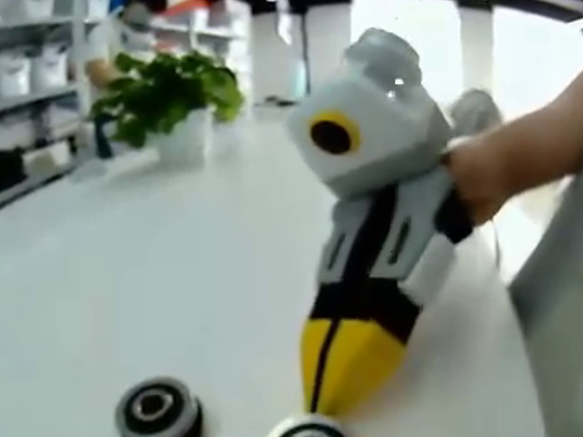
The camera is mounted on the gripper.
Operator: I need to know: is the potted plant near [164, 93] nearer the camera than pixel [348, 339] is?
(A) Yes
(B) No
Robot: (B)
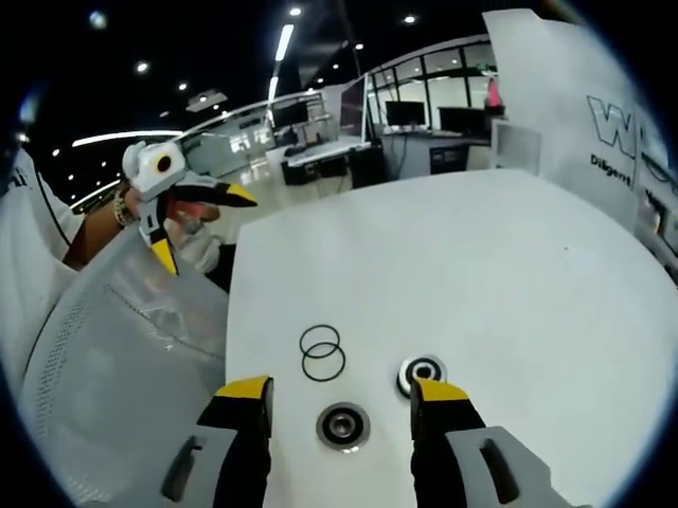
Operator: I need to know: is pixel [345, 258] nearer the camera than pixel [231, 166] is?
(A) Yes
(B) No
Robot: (A)
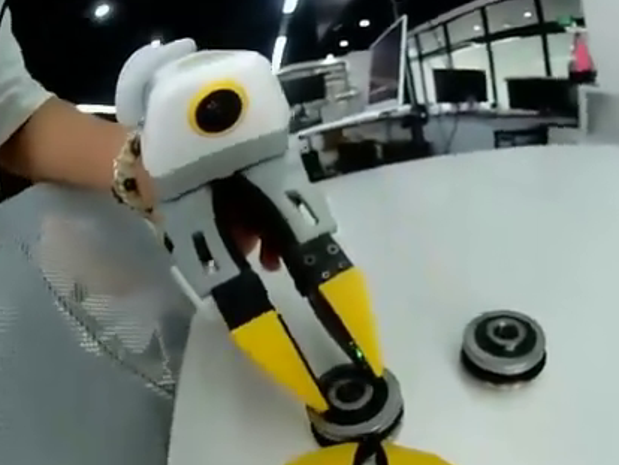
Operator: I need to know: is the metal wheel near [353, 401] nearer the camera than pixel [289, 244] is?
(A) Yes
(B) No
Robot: (A)
